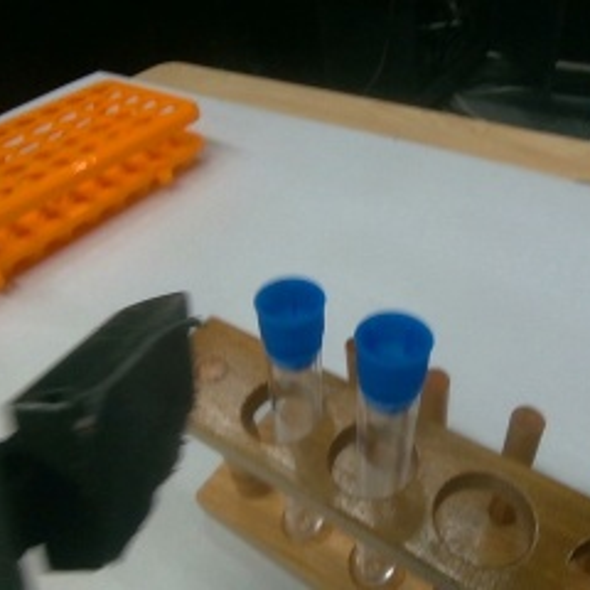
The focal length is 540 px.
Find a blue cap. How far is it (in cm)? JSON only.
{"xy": [291, 298], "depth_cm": 12.6}
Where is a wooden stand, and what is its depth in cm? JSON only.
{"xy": [485, 527], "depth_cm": 12.2}
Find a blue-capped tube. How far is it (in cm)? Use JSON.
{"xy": [392, 335], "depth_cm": 11.4}
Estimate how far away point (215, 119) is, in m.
0.493
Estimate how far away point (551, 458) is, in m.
0.223
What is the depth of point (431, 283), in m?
0.308
